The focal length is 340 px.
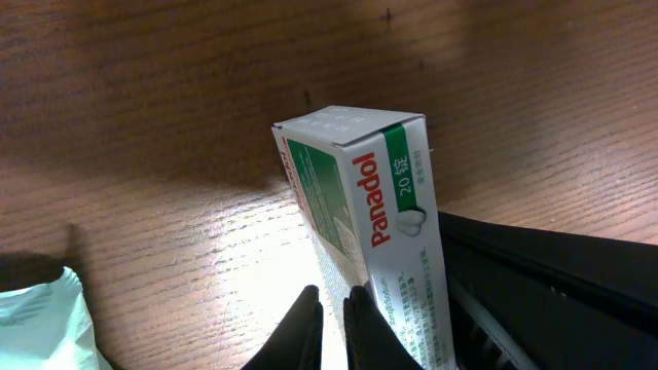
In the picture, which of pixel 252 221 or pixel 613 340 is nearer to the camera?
pixel 613 340

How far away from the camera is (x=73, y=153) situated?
0.10 meters

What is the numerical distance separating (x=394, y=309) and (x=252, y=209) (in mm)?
62

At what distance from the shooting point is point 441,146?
13.5 centimetres

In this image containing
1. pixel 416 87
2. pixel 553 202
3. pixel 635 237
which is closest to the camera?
pixel 416 87

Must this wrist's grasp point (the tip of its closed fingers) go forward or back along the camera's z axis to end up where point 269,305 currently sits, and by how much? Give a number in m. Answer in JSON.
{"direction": "forward", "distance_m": 0.042}

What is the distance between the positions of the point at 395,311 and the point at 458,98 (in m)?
0.09

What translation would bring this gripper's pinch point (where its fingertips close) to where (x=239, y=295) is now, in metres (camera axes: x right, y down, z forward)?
(-0.036, 0.010, 0.037)

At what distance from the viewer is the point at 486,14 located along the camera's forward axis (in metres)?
0.12

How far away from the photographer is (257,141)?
0.377 feet

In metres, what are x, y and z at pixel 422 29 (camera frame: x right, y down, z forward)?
(0.032, -0.055, 0.118)

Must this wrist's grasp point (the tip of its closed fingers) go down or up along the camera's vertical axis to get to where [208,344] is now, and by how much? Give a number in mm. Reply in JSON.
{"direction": "down", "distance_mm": 32}

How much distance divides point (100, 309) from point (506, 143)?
0.17 m

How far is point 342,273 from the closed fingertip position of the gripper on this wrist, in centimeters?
1.2

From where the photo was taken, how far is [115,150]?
0.343 ft

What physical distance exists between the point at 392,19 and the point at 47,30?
102mm

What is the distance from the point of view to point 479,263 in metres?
0.09

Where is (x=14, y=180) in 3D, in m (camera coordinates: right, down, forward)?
(-0.096, -0.002, 0.100)

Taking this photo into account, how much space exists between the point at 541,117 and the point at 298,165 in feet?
0.36

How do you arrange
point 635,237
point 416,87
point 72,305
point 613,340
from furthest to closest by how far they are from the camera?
point 635,237 → point 416,87 → point 72,305 → point 613,340

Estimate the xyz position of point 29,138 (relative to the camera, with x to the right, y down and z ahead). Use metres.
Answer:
(-0.089, -0.014, 0.098)

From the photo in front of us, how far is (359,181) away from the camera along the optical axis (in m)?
0.07

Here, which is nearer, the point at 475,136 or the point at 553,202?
the point at 475,136

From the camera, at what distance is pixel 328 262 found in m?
0.12

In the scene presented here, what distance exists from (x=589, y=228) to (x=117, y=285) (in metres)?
0.22

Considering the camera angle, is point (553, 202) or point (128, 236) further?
point (553, 202)

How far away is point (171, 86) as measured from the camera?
0.10 metres
